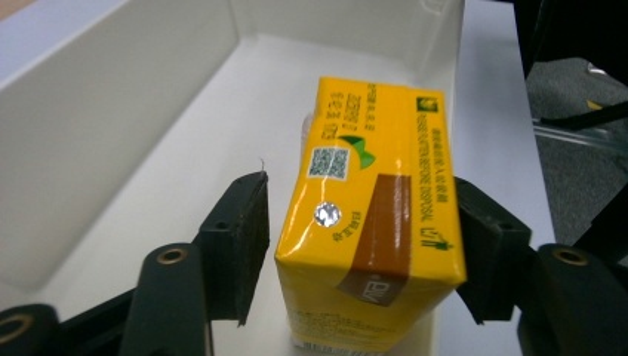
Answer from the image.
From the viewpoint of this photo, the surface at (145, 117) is eight inches away.
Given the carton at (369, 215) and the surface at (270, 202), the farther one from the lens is the surface at (270, 202).
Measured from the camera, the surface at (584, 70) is fifty-eight inches away.
